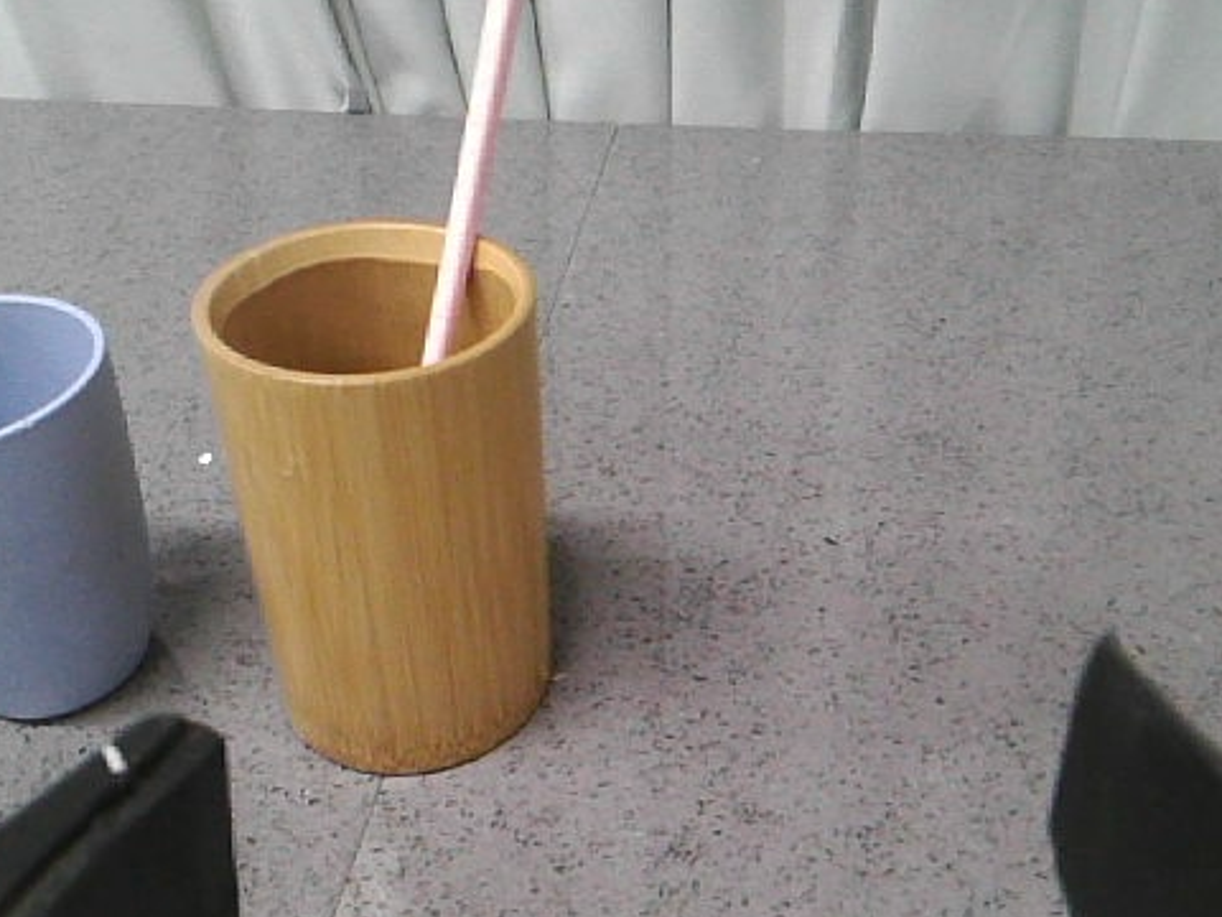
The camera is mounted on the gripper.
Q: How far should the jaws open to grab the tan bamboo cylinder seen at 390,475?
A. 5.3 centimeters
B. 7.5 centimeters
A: B. 7.5 centimeters
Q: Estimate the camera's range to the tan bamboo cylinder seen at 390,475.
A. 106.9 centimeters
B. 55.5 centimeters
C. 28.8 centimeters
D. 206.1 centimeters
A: C. 28.8 centimeters
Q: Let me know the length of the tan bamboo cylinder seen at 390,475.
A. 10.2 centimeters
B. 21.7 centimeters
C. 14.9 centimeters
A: C. 14.9 centimeters
